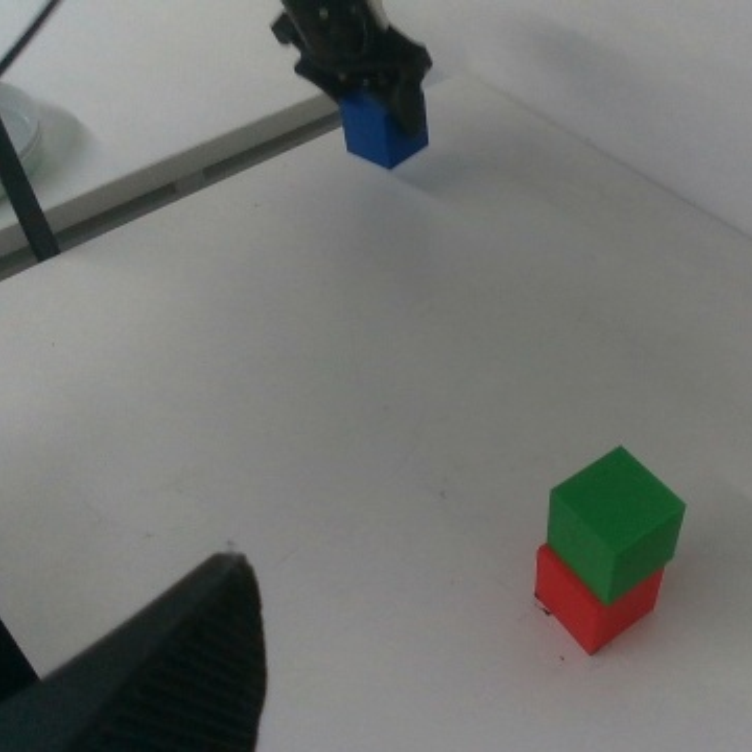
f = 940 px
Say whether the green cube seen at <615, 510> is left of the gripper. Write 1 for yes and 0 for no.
0
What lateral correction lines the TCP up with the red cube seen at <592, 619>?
4.3 centimetres right, roughly.
